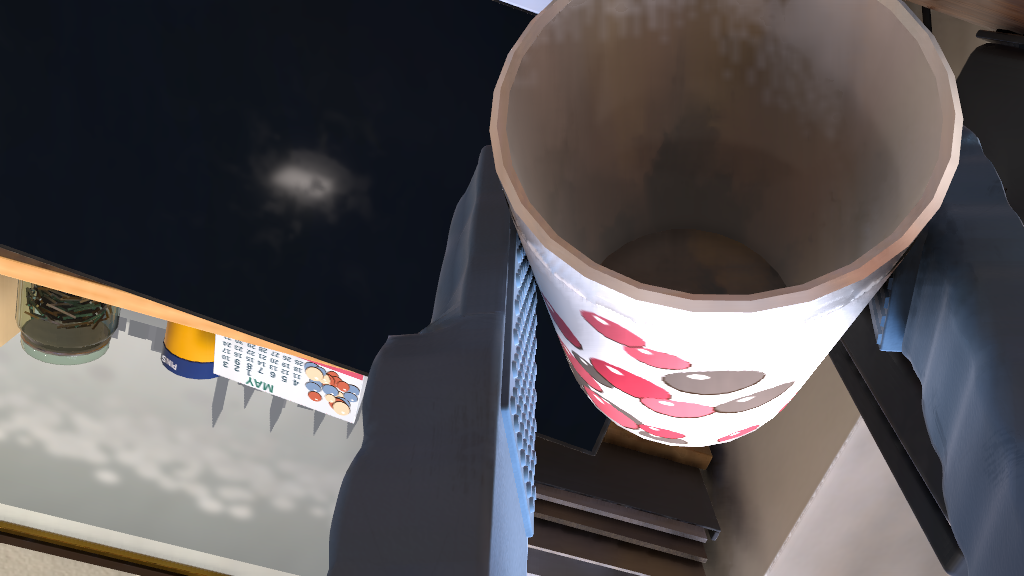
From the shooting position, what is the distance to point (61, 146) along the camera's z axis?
2.304ft

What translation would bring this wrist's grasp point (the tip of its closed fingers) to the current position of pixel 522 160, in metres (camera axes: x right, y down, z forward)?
(-0.003, -0.003, -0.046)

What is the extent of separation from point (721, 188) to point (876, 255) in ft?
0.334

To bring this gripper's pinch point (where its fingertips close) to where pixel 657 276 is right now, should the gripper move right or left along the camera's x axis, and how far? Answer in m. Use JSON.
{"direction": "right", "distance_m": 0.039}

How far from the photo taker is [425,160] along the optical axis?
667mm

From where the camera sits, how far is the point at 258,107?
667 mm

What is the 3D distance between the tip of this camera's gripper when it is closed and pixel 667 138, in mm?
39

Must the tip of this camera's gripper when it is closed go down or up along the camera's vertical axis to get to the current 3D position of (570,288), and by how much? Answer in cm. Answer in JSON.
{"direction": "down", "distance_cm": 2.2}

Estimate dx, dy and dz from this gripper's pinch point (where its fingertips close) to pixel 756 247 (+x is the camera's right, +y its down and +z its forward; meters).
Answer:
(0.068, 0.010, 0.030)

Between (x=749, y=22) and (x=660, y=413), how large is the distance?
0.293ft

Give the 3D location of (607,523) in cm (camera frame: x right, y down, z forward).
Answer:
(9.9, 24.3, 80.8)

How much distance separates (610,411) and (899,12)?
11.6 cm

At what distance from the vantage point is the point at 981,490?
0.116 metres

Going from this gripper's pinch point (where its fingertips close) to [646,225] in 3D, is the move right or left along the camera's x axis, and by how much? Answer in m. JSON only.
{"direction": "right", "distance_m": 0.036}

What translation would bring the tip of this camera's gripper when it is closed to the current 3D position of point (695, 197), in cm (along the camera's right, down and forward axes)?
(4.8, -0.4, 2.4)

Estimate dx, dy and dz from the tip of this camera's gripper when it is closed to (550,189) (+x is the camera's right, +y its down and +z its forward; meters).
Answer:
(0.004, -0.001, -0.019)

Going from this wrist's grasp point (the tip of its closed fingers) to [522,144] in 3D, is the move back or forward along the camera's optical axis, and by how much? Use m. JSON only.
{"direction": "back", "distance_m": 0.046}

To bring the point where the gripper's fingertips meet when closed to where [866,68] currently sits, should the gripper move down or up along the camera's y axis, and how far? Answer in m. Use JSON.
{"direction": "up", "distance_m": 0.021}

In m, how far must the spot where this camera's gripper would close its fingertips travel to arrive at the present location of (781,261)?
0.078

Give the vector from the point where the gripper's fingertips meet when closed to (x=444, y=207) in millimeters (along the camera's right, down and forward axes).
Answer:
(-64, -48, 478)
